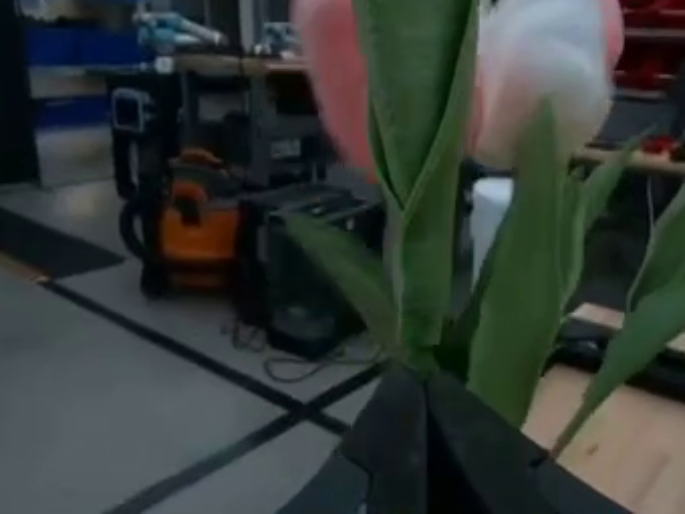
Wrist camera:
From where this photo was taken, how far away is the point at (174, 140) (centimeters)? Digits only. 372.2
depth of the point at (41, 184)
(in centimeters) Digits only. 468.5
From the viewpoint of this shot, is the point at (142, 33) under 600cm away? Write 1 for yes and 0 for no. 1
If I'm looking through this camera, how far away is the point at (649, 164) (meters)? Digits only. 2.317
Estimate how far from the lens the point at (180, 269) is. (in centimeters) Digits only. 286.3
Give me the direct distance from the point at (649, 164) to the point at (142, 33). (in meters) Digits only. 2.758
